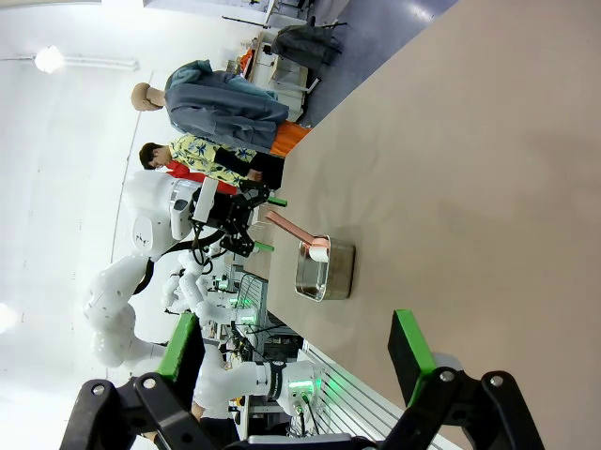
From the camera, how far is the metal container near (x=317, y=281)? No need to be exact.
About 76 cm.
